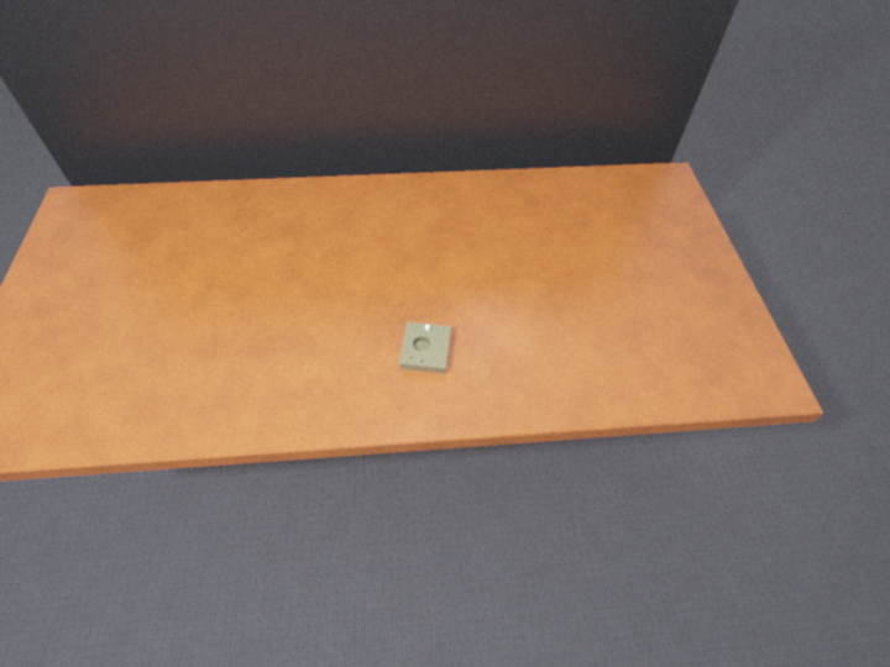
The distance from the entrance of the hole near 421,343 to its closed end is 1.2 cm.
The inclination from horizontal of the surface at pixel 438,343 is 0°.
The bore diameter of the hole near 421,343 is 2.7 cm.
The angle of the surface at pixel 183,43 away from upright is 0°.
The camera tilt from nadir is 36°.
